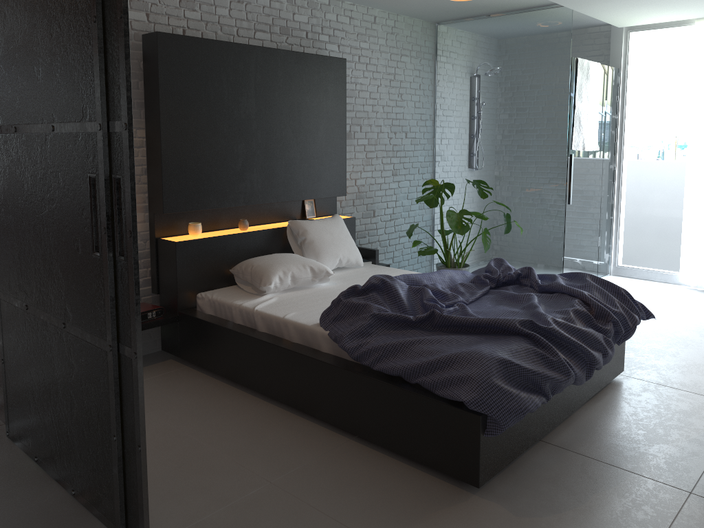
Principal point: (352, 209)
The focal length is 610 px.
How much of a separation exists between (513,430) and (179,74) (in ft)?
9.12

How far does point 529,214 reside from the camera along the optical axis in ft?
18.3

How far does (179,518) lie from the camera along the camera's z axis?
88.7 inches

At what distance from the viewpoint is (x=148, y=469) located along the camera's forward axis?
8.50ft

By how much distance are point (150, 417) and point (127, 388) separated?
1.16 m

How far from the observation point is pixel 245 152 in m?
4.21

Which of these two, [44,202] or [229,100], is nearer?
[44,202]

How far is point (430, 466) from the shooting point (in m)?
2.54

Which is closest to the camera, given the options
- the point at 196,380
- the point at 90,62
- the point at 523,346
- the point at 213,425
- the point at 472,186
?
the point at 90,62

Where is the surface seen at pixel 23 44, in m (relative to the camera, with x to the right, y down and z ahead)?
(-1.26, -0.63, 2.33)

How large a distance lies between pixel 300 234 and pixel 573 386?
2.07 m

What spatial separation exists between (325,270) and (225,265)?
2.19ft

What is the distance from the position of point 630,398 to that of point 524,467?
104 cm

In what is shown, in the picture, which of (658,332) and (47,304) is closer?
(47,304)

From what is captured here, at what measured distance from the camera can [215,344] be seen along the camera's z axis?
11.6ft

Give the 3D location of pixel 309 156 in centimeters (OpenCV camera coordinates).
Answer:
(-33, -41, 467)

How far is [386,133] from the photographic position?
18.5 ft

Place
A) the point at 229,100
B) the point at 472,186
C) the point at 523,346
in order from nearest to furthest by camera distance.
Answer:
the point at 523,346, the point at 229,100, the point at 472,186

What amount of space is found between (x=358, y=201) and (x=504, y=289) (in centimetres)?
212

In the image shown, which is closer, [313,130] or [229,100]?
[229,100]

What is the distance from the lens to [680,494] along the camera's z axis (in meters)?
2.41

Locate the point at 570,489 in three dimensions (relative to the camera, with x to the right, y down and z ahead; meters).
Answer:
(0.88, 1.12, 2.44)

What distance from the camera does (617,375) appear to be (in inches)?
139
